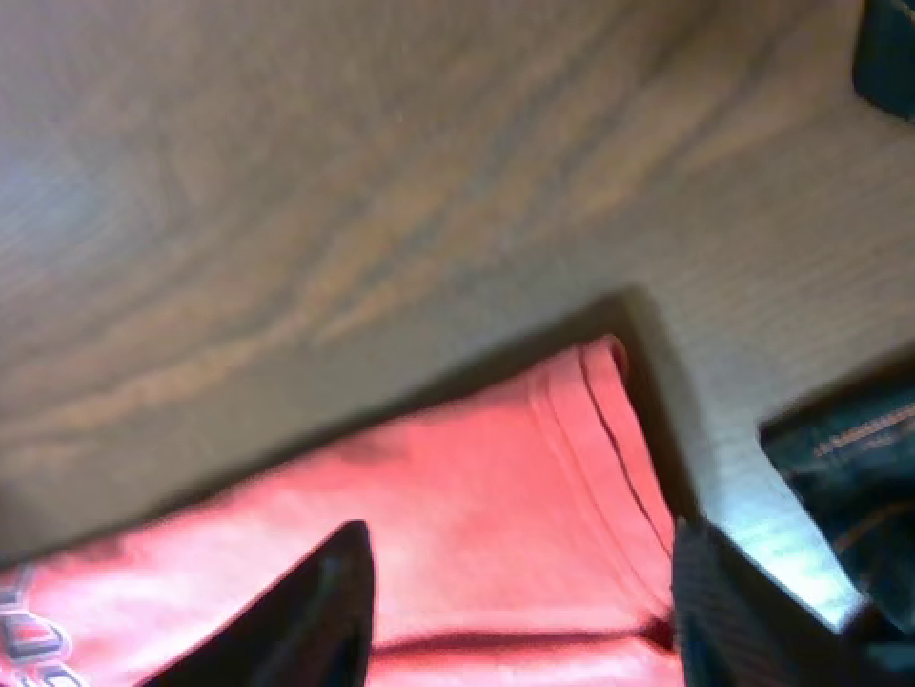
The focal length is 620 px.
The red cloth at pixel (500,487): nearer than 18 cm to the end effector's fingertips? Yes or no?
Yes

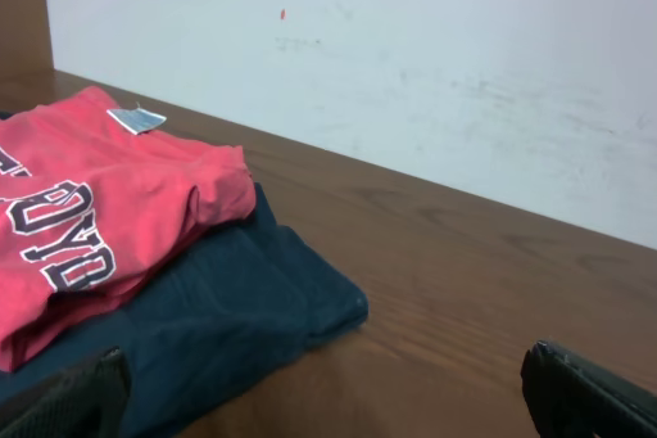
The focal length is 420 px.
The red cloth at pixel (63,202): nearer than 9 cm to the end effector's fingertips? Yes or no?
No

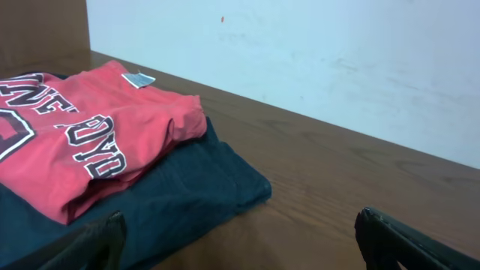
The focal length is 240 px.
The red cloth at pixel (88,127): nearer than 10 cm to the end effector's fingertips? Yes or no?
No

